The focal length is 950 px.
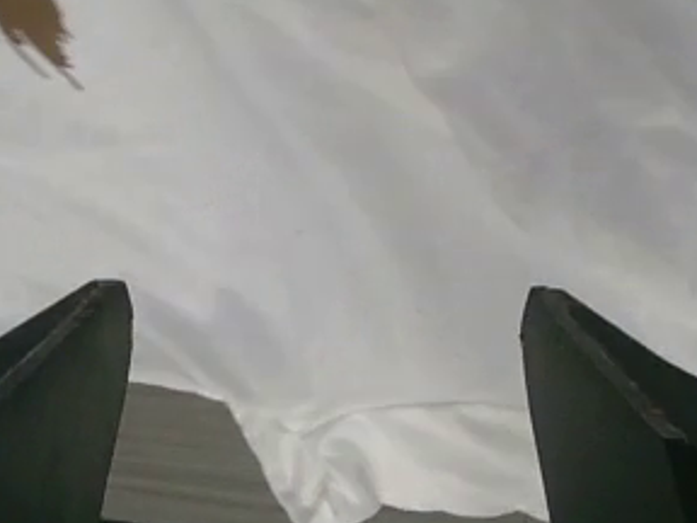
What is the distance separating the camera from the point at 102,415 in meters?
0.136

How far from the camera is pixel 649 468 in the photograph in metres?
0.093

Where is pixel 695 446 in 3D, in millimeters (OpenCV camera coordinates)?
(31, 16, 86)

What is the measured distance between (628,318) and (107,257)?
16.5 cm

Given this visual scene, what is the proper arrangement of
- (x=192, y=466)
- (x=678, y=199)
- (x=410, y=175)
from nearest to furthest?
(x=678, y=199) → (x=410, y=175) → (x=192, y=466)

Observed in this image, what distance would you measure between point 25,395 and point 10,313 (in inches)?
10.50

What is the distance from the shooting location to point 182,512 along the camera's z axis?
401 millimetres

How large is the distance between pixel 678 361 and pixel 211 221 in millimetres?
137

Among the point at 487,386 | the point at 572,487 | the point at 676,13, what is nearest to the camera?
the point at 572,487

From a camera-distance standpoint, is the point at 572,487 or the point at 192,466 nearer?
the point at 572,487

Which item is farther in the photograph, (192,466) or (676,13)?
(192,466)

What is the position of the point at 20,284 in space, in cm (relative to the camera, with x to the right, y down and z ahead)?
(-11.8, 0.8, 34.0)

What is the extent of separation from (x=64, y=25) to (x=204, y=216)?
0.068 meters

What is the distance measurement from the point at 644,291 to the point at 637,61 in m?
0.065

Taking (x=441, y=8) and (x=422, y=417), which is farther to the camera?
(x=422, y=417)

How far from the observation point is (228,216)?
0.280m

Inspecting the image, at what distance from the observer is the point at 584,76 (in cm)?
21.4

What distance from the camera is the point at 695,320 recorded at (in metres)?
0.245

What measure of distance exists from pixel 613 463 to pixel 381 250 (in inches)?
6.58

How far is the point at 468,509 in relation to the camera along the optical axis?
0.302 metres

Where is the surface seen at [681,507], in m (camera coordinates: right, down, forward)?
(0.029, 0.021, 0.084)

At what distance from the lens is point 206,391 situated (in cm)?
31.8

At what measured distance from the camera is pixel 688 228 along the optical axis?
229mm
